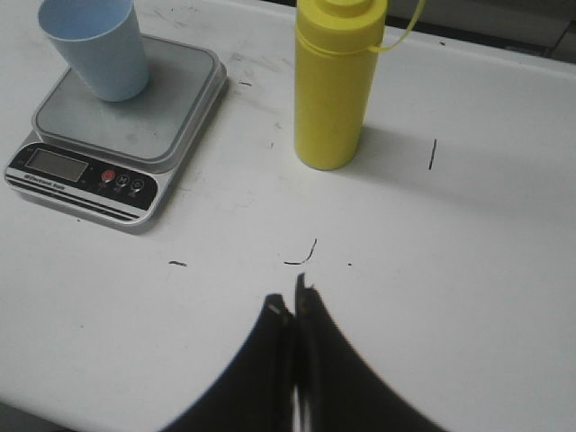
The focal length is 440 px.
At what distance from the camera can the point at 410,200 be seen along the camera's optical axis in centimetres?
41.2

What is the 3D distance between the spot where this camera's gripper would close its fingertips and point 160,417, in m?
0.26

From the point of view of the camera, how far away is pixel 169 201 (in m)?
0.41

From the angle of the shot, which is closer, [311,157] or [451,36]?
[311,157]

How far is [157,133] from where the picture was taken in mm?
402

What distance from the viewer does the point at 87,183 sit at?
1.295ft

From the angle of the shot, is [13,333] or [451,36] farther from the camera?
[451,36]

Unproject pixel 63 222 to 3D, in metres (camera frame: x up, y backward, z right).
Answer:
(-0.015, -0.399, -0.198)

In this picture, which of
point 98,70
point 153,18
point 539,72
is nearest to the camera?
point 98,70

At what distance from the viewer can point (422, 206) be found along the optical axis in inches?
16.11

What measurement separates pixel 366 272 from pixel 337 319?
49mm

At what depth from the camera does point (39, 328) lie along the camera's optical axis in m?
0.35

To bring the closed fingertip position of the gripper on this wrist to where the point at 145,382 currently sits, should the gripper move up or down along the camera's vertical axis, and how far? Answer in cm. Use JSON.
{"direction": "down", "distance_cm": 10.1}

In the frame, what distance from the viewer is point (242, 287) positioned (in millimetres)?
371

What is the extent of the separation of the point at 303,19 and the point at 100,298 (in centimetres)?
26.8

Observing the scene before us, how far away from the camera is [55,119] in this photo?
0.41 metres

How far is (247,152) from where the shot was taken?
436 mm

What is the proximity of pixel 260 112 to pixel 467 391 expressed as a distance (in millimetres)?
313

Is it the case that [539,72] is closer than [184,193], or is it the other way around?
[184,193]

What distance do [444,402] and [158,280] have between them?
24.2cm

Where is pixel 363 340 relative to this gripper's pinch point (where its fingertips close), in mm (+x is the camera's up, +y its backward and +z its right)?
(-74, -233, 58)

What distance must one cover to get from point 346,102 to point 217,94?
185 millimetres

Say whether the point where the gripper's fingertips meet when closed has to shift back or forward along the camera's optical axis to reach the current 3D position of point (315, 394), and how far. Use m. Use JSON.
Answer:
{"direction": "back", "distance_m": 0.046}

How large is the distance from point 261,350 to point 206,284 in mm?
297

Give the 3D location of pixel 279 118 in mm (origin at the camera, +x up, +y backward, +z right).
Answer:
(90, -458, -6)

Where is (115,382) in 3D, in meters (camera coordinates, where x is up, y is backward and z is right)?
(-0.133, -0.335, -0.127)

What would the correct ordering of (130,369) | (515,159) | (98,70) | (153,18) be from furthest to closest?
(153,18), (515,159), (98,70), (130,369)
